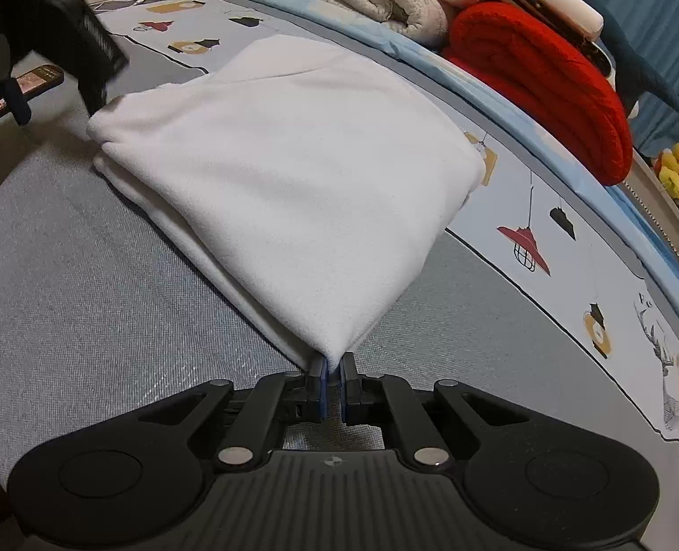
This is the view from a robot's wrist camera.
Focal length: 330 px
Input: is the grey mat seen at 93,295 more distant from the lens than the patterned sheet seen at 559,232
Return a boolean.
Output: false
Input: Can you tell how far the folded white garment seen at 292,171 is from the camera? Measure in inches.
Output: It's 6.7 in away.
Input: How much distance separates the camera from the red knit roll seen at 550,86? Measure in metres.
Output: About 0.556 m from the camera.
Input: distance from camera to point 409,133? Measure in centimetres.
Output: Roughly 21.5 cm from the viewpoint.
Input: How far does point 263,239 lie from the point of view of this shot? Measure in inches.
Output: About 6.1 in from the camera.
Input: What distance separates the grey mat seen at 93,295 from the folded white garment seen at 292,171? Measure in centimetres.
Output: Close to 12.9 cm.
